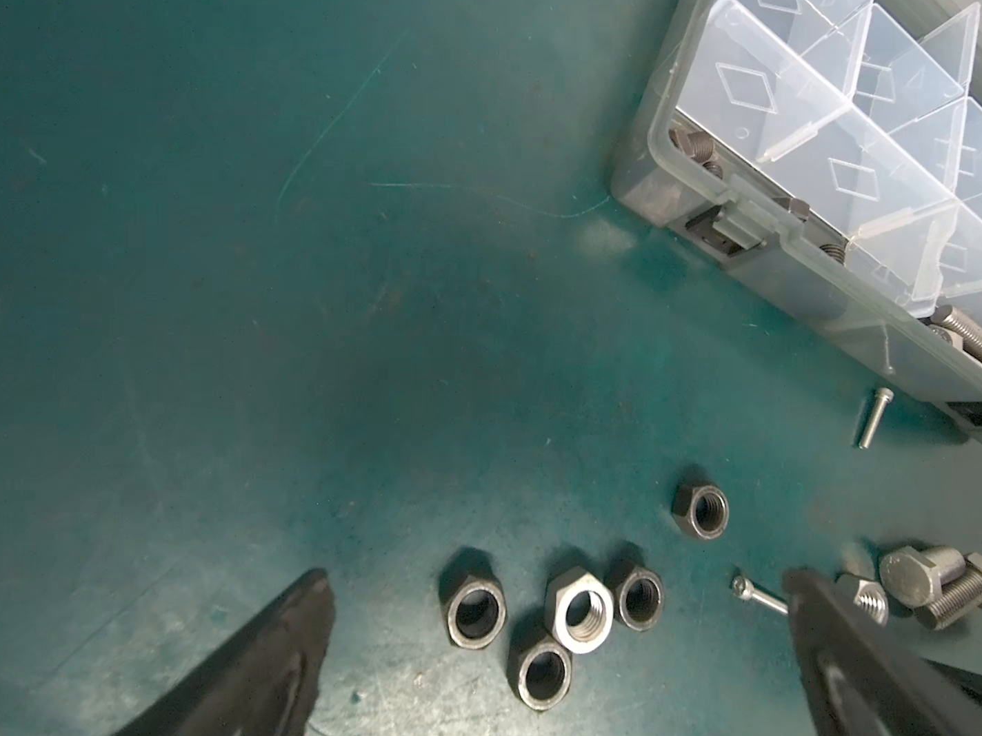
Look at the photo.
Query: Would a gripper moving from the silver bolt @ x=885, y=396 to the silver nut @ x=576, y=583 need to go rightward in the frame?
Result: No.
Query: Judging sizes from this photo as if everything were the same distance away, would you overestimate or underestimate the size of the silver nut @ x=576, y=583 relative to the silver bolt @ x=885, y=396?
Result: Overestimate.
Query: After exchanging the two side halves of this picture, would the left half contain the silver bolt @ x=885, y=396?
Result: Yes.
Query: Using a depth slice that isolates whichever of the silver nut @ x=576, y=583 and the silver bolt @ x=885, y=396 is nearer, would the slice exclude the silver bolt @ x=885, y=396?
Result: Yes.
